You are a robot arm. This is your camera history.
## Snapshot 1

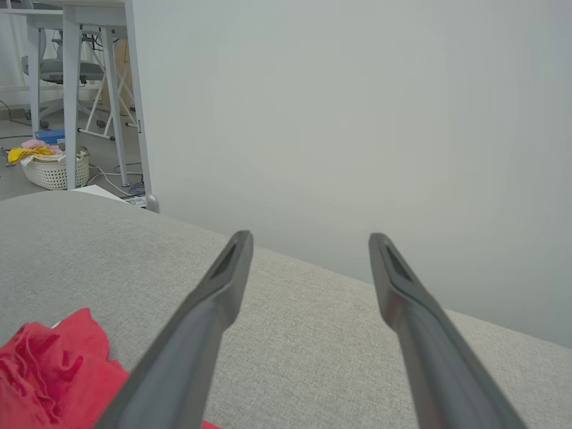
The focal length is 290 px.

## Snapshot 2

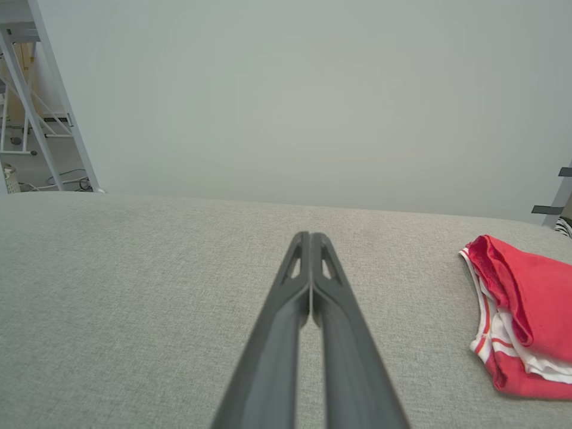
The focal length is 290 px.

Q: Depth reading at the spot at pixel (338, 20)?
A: Depth: 53.6 centimetres.
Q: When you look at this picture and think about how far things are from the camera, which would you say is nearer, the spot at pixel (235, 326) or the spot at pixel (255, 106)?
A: It's the spot at pixel (235, 326).
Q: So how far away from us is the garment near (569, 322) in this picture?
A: The camera is 22.3 centimetres from the garment near (569, 322).
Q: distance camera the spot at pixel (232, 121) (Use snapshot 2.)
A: 68.4 centimetres from the camera.
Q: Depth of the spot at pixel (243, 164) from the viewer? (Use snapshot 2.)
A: It's 73.2 centimetres away.
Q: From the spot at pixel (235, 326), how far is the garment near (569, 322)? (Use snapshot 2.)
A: About 28.3 centimetres apart.
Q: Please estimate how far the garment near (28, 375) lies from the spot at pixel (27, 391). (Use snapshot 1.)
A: Estimated: 2.3 centimetres.
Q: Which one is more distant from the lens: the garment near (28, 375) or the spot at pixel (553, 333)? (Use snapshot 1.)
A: The spot at pixel (553, 333) sits farther back.
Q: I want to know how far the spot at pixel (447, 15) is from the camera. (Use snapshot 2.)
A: It's about 49.3 centimetres away.
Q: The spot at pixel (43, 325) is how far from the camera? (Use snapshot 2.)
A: Maybe 27.9 centimetres.
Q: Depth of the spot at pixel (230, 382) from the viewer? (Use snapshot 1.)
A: Somewhere near 26.0 centimetres.
